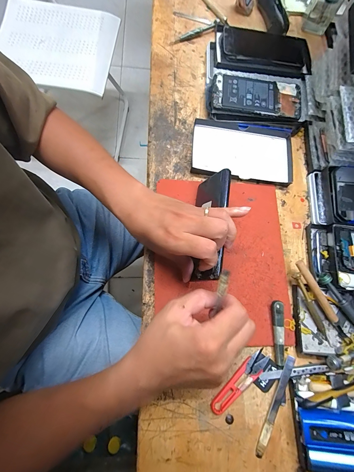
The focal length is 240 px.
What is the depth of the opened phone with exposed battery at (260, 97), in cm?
43.4
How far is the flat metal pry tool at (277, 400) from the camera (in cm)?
31.8
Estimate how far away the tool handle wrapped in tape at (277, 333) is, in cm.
33.3
